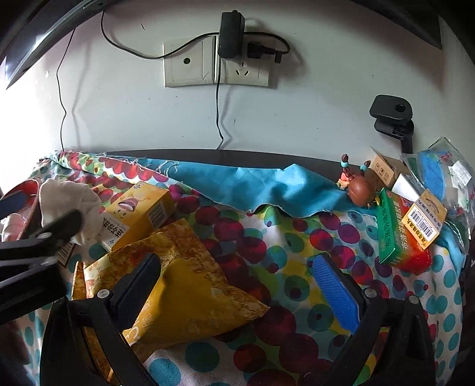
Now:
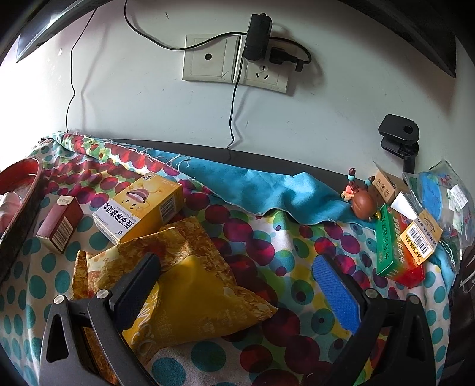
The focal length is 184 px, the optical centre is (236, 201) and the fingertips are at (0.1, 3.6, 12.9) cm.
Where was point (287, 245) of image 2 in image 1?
[279, 241]
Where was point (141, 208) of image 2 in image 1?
[130, 216]
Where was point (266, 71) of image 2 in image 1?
[246, 67]
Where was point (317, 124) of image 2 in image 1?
[305, 114]
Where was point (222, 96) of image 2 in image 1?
[206, 98]
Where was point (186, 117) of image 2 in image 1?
[174, 123]
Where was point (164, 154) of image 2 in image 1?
[155, 161]
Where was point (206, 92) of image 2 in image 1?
[190, 96]
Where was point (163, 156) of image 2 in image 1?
[154, 164]
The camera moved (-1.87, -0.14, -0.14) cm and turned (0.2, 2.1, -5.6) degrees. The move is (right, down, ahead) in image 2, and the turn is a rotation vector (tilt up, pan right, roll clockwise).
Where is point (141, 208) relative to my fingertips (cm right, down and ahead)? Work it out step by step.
In image 1: (130, 216)
Lens distortion: too large to triangulate
Estimated depth: about 14.8 cm
Right of the camera: about -8.5 cm
Down from the camera: about 0.6 cm
Offset = (right, down, depth) - fingertips = (-8.5, 0.6, 14.8) - (0.1, 3.6, 12.9) = (-8.6, -3.0, 1.9) cm
Between the fingers? no
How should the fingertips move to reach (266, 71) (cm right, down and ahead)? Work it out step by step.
In image 1: (246, 67)
Lens distortion: too large to triangulate
Estimated depth: about 22.1 cm
Right of the camera: about 4.5 cm
Down from the camera: about -19.5 cm
Offset = (right, down, depth) - fingertips = (4.5, -19.5, 22.1) - (0.1, 3.6, 12.9) = (4.4, -23.1, 9.2) cm
Between the fingers? no
